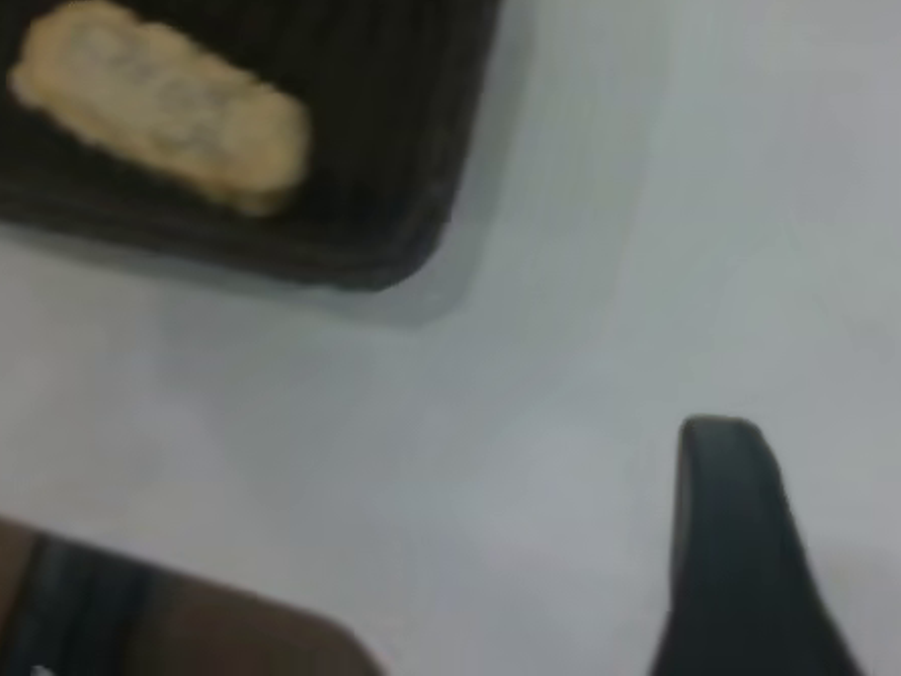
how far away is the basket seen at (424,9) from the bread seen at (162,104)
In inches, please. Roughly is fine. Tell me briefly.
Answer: Straight line: 5 in.
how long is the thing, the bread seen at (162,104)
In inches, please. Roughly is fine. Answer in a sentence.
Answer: It's about 6 in long.
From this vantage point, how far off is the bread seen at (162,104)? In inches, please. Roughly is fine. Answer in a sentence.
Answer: It's roughly 22 in from the lens.
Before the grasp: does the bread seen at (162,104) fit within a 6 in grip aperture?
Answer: Yep.
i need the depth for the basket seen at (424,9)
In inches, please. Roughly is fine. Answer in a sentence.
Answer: It's about 24 in away.
